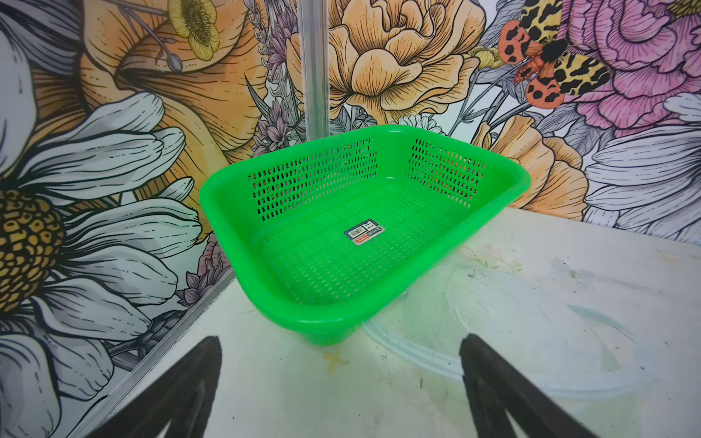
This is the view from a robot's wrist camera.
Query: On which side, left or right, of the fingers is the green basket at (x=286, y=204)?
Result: left
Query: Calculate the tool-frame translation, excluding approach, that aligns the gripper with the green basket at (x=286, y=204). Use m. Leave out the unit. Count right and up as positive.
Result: -0.082, -0.076
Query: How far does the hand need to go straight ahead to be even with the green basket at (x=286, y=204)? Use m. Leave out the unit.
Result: 0.286
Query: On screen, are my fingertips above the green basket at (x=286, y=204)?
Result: no
